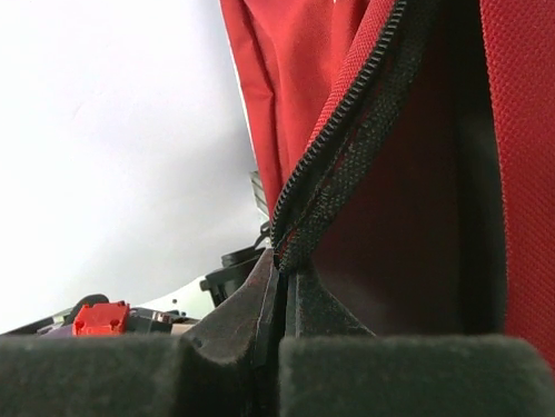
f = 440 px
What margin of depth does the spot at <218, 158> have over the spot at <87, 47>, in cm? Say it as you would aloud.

Twelve centimetres

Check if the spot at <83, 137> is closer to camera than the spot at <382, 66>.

Nope

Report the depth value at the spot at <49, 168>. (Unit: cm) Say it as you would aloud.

Seventy-one centimetres

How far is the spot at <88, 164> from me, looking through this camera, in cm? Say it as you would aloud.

Seventy-two centimetres

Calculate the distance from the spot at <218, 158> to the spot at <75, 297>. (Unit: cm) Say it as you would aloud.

Thirty-five centimetres

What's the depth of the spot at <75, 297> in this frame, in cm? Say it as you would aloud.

Seventy-eight centimetres

